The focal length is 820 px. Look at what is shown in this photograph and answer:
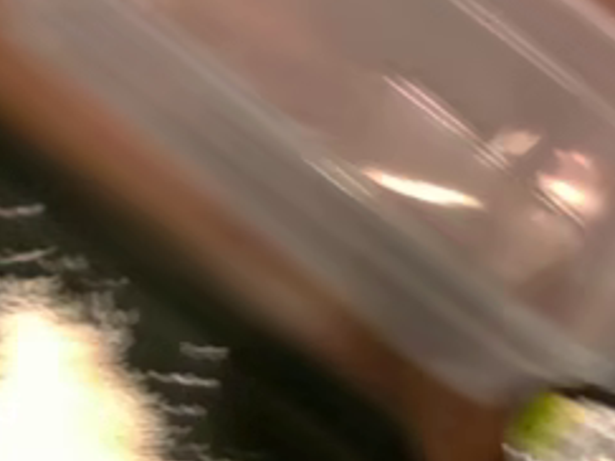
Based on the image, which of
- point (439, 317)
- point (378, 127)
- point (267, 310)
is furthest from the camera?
point (378, 127)

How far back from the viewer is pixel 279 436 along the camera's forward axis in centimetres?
33.8

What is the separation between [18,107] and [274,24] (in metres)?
0.131

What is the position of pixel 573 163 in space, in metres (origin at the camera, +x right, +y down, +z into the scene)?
(0.123, -0.030, 0.393)

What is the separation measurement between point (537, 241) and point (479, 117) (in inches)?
2.62

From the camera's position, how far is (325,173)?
0.306 meters

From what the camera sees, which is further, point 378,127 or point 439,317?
point 378,127

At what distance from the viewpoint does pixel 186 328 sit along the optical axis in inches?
13.65

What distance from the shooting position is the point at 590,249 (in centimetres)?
40.3

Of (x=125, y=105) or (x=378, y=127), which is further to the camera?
(x=378, y=127)

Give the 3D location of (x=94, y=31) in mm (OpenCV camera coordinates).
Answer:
(-86, -79, 334)

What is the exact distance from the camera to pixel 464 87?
407 millimetres

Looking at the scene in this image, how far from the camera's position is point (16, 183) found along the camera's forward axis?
35.4 centimetres

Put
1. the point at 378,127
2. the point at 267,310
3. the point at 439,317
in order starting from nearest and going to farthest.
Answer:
the point at 439,317
the point at 267,310
the point at 378,127

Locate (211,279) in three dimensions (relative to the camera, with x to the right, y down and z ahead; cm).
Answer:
(-4.3, 2.2, 35.8)

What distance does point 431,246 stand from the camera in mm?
295

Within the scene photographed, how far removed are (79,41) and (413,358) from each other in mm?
201

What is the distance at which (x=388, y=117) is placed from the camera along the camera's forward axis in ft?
1.350

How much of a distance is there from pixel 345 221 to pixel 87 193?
11.8cm

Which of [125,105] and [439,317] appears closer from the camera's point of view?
[439,317]

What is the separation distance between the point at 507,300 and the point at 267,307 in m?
0.113

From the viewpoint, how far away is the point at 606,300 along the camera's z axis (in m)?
0.380

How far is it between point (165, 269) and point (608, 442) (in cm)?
20.5
